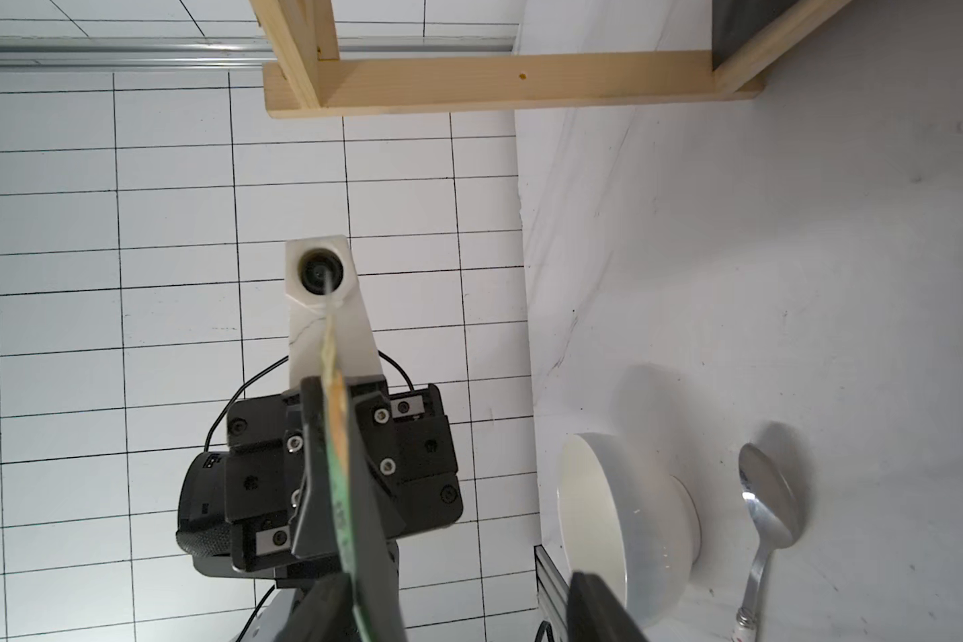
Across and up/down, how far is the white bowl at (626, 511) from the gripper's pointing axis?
3.7 in right, 4.1 in down
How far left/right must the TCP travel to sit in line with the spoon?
5.7 in right
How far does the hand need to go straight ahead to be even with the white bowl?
5.0 in
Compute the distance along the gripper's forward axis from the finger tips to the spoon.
3.9 in
